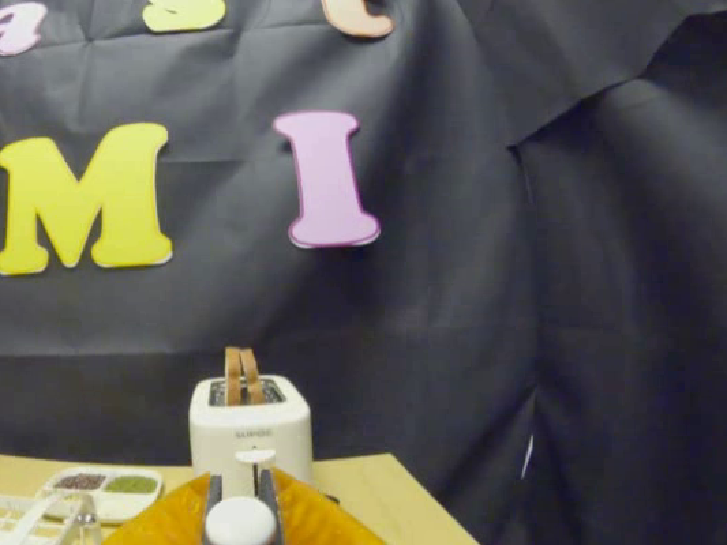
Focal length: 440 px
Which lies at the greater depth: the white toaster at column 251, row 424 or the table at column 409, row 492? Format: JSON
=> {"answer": "table"}
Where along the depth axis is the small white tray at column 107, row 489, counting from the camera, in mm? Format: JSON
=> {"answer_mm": 431}
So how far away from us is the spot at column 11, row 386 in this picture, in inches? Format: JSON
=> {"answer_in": 22.0}
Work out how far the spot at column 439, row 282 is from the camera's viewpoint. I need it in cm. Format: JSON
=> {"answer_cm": 83.5}
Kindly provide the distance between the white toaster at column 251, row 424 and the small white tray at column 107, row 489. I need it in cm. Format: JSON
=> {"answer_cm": 28.8}
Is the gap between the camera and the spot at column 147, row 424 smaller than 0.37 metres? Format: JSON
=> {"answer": false}
